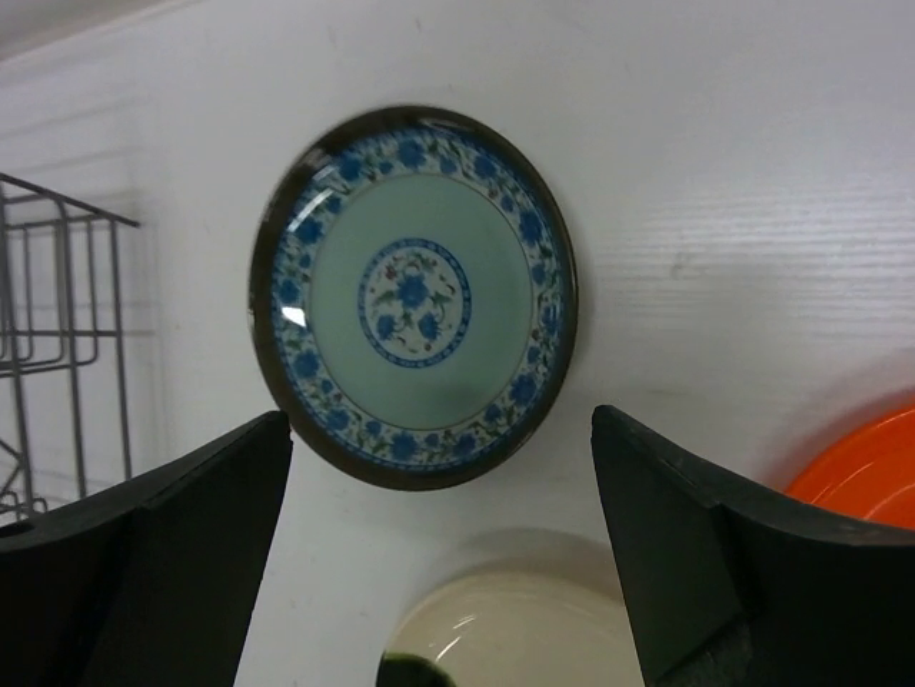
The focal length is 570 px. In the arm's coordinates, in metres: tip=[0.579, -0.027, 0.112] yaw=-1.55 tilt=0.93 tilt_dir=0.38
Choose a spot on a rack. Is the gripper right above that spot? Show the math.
Rack: pixel (59, 239)
Where the gripper would land: (521, 395)
Error right in the image ≈ -0.287 m
Error up in the image ≈ 0.081 m
Image right, in the arm's axes = (cos(yaw), sin(yaw)) = (cos(-1.55), sin(-1.55)) = (0.021, -1.000)
Image up, in the arm's axes = (-sin(yaw), cos(yaw)) = (1.000, 0.021)
Move = error right * image right + error up * image up = -0.287 * (0.021, -1.000) + 0.081 * (1.000, 0.021) = (0.075, 0.289) m
New position = tip + move = (0.579, -0.027) + (0.075, 0.289) = (0.654, 0.262) m
Distance to move = sqrt(0.075^2 + 0.289^2) = 0.299 m
Lined up (within 0.02 m)? 0.299 >= 0.02, so no
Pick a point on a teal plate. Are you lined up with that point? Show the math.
Teal plate: pixel (415, 294)
Where the gripper would land: (521, 395)
Error right in the image ≈ -0.047 m
Error up in the image ≈ 0.040 m
Image right, in the arm's axes = (cos(yaw), sin(yaw)) = (cos(-1.55), sin(-1.55)) = (0.021, -1.000)
Image up, in the arm's axes = (-sin(yaw), cos(yaw)) = (1.000, 0.021)
Move = error right * image right + error up * image up = -0.047 * (0.021, -1.000) + 0.040 * (1.000, 0.021) = (0.039, 0.048) m
New position = tip + move = (0.579, -0.027) + (0.039, 0.048) = (0.618, 0.021) m
Distance to move = sqrt(0.039^2 + 0.048^2) = 0.062 m
Lined up (within 0.02 m)? 0.062 >= 0.02, so no
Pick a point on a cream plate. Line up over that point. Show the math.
Cream plate: pixel (493, 629)
Where the gripper would land: (521, 395)
Error right in the image ≈ -0.017 m
Error up in the image ≈ -0.097 m
Image right, in the arm's axes = (cos(yaw), sin(yaw)) = (cos(-1.55), sin(-1.55)) = (0.021, -1.000)
Image up, in the arm's axes = (-sin(yaw), cos(yaw)) = (1.000, 0.021)
Move = error right * image right + error up * image up = -0.017 * (0.021, -1.000) + (-0.097) * (1.000, 0.021) = (-0.097, 0.015) m
New position = tip + move = (0.579, -0.027) + (-0.097, 0.015) = (0.482, -0.012) m
Distance to move = sqrt((-0.097)^2 + 0.015^2) = 0.098 m
Lined up to begin with (within 0.02 m)? 0.098 >= 0.02, so no
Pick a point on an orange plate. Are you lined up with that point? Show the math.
Orange plate: pixel (862, 478)
Where the gripper would land: (521, 395)
Error right in the image ≈ 0.105 m
Error up in the image ≈ -0.020 m
Image right, in the arm's axes = (cos(yaw), sin(yaw)) = (cos(-1.55), sin(-1.55)) = (0.021, -1.000)
Image up, in the arm's axes = (-sin(yaw), cos(yaw)) = (1.000, 0.021)
Move = error right * image right + error up * image up = 0.105 * (0.021, -1.000) + (-0.020) * (1.000, 0.021) = (-0.018, -0.105) m
New position = tip + move = (0.579, -0.027) + (-0.018, -0.105) = (0.561, -0.132) m
Distance to move = sqrt((-0.018)^2 + (-0.105)^2) = 0.107 m
Lined up (within 0.02 m)? 0.107 >= 0.02, so no
